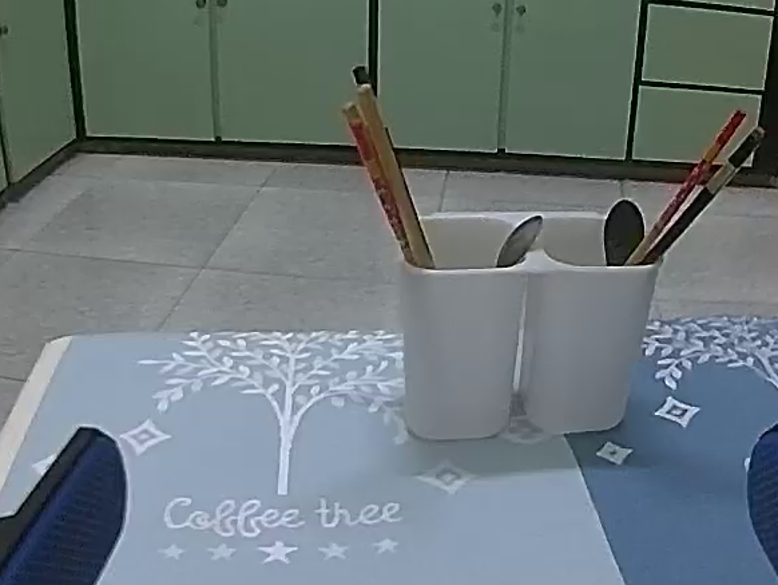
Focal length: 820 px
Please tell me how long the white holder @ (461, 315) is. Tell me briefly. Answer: Around 5.4 inches, longest side.
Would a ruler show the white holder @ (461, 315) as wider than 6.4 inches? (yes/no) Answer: no
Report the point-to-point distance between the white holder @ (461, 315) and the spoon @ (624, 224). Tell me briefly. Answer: About 5.0 inches, straight-line.
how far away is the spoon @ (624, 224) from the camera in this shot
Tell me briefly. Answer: 19.8 inches from the camera.
